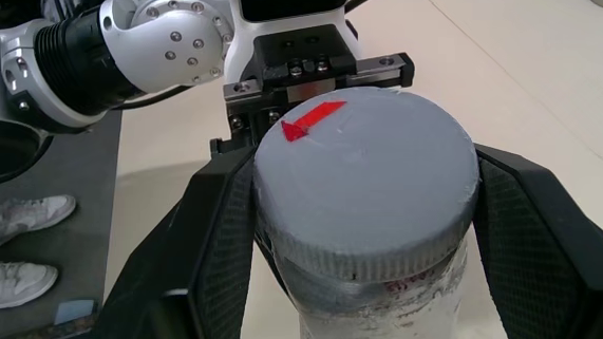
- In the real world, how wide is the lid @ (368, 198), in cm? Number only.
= 4.7
